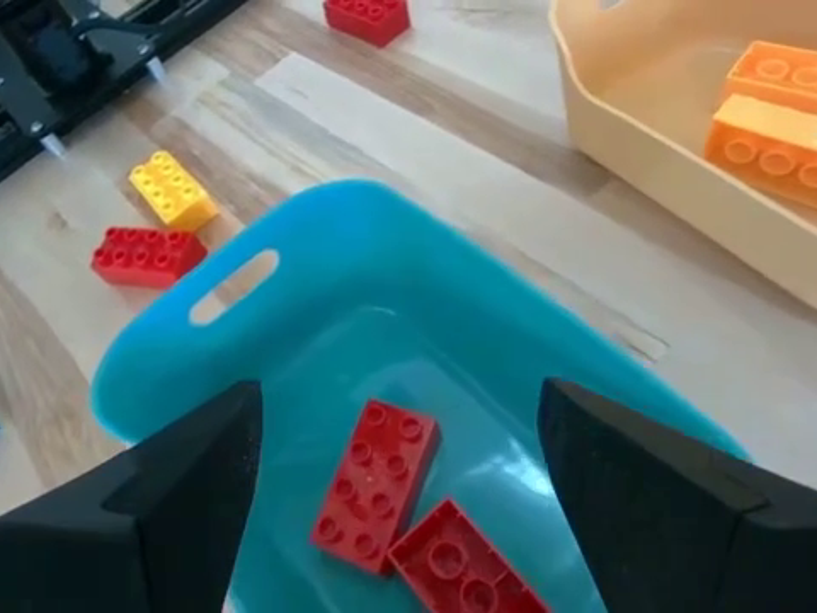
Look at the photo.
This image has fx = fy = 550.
Question: If the wrist camera were remounted upside down, on which side of the gripper would the red two-by-four studded brick seen at (145, 256) show up in its photos, right or left? Return JSON.
Answer: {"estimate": "right"}

Question: Sweeping upward from the bottom border of the picture, would the red two-by-four studded brick seen at (145, 256) be reached after the red block seen at (395, 440)? Return JSON.
Answer: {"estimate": "yes"}

Question: Turn the image a quarter turn anticlockwise: which of the red block seen at (395, 440) or the red two-by-four studded brick seen at (145, 256) is then nearer the right-hand edge? Return JSON.
Answer: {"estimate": "the red block"}

